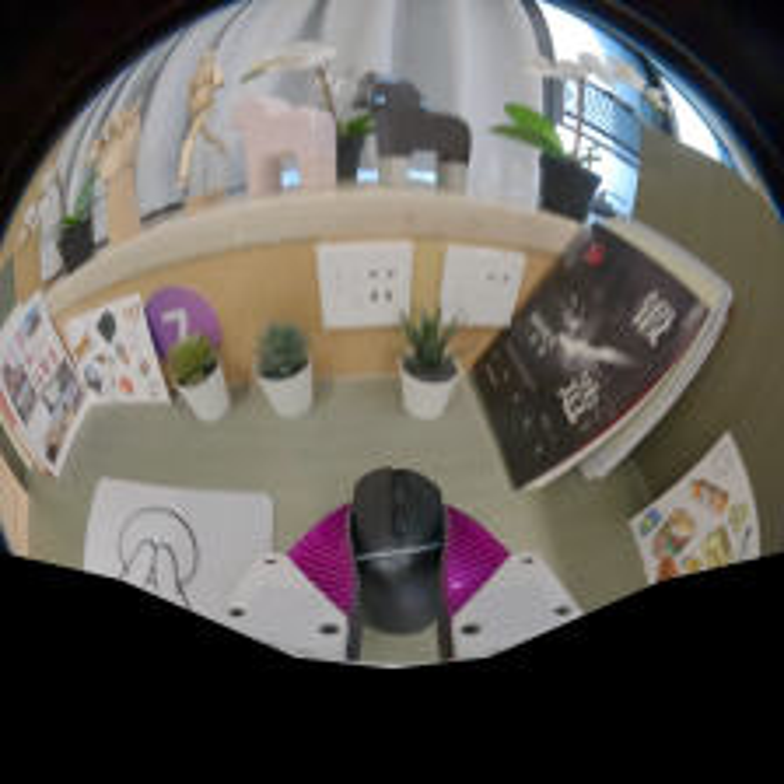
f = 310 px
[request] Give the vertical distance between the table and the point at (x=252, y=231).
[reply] Its height is 183 mm.
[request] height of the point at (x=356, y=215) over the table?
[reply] Its height is 188 mm.
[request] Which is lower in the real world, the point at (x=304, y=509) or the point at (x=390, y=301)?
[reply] It's the point at (x=304, y=509).
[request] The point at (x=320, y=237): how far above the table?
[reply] It's 169 mm up.
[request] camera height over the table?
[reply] The camera is at 243 mm.
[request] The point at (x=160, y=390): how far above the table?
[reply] Its height is 17 mm.
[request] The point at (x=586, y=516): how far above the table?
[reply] Its height is 0 mm.
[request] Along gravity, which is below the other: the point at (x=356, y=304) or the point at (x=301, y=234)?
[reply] It's the point at (x=356, y=304).
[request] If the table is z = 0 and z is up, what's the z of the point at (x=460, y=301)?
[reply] It's 102 mm up.
